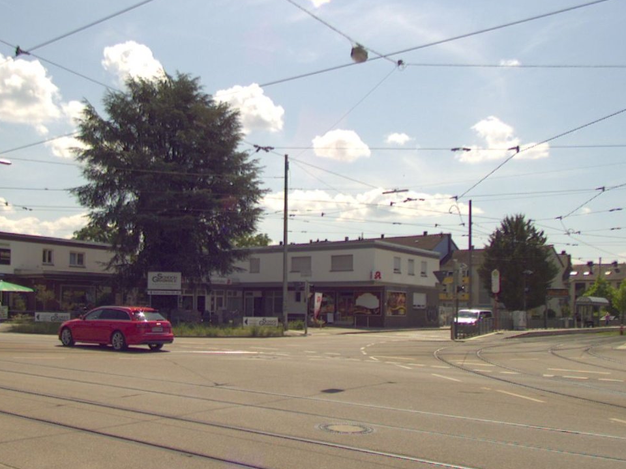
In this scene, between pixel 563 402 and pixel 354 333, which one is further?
pixel 354 333

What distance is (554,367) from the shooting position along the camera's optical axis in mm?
19749

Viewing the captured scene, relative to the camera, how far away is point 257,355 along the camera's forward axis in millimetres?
21564

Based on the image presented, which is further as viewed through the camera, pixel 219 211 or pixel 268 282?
pixel 268 282

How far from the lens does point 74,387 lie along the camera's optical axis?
37.4ft

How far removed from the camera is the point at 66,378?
12.9m

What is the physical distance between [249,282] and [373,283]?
1270 cm

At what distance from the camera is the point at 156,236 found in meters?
43.7

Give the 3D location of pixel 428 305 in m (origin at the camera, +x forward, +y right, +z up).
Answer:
(64.34, 10.79, -6.62)

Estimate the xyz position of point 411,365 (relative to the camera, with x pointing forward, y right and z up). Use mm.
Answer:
(18791, 2719, -3610)

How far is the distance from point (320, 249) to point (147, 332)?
38.2 metres

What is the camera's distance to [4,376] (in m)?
12.7

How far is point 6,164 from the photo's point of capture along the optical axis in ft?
88.8

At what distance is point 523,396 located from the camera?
12.4 metres

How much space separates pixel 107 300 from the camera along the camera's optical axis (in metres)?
48.2

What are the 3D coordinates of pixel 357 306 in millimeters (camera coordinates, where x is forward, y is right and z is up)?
(57471, 3762, -6100)

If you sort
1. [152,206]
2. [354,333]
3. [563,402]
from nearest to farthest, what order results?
[563,402] → [152,206] → [354,333]

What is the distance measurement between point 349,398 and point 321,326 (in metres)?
36.6

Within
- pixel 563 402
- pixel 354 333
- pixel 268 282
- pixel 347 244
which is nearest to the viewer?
pixel 563 402

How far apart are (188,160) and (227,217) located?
4875mm

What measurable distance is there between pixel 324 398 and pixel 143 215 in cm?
3338

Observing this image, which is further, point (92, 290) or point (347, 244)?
point (347, 244)

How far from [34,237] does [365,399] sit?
4741 centimetres
